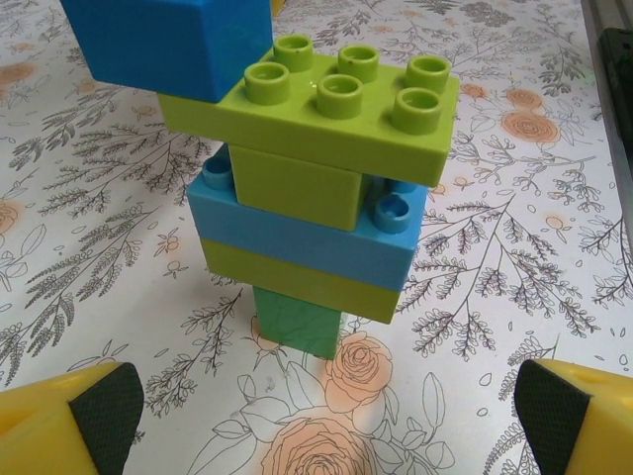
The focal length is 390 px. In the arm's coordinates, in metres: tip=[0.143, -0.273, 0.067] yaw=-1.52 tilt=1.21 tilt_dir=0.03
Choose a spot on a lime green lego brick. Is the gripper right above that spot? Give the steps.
Lime green lego brick: pixel (330, 291)
Spot straight below the gripper: (323, 444)
Gap right in the picture ≈ 0.002 m
Gap up in the picture ≈ 0.028 m
Picture right, in the arm's axes = (cos(yaw), sin(yaw)) = (cos(-1.52), sin(-1.52)) = (0.051, -0.999)
Picture up, in the arm's axes = (-sin(yaw), cos(yaw)) = (0.999, 0.051)
Move = gap right × picture right + gap up × picture up = 0.002 × (0.051, -0.999) + 0.028 × (0.999, 0.051) = (0.028, -0.001) m
New position = tip + move = (0.143, -0.273) + (0.028, -0.001) = (0.171, -0.274) m
Length of the move = √(0.028² + (-0.001)²) = 0.028 m
Lined up (within 0.02 m)? 0.028 ≥ 0.02, so no
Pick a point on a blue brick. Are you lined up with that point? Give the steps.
Blue brick: pixel (188, 48)
Spot straight below the gripper: (323, 444)
Gap right in the picture ≈ -0.027 m
Gap up in the picture ≈ 0.037 m
Picture right, in the arm's axes = (cos(yaw), sin(yaw)) = (cos(-1.52), sin(-1.52)) = (0.051, -0.999)
Picture up, in the arm's axes = (-sin(yaw), cos(yaw)) = (0.999, 0.051)
Move = gap right × picture right + gap up × picture up = -0.027 × (0.051, -0.999) + 0.037 × (0.999, 0.051) = (0.036, 0.029) m
New position = tip + move = (0.143, -0.273) + (0.036, 0.029) = (0.179, -0.244) m
Length of the move = √(0.036² + 0.029²) = 0.046 m
Lined up (within 0.02 m)? 0.046 ≥ 0.02, so no
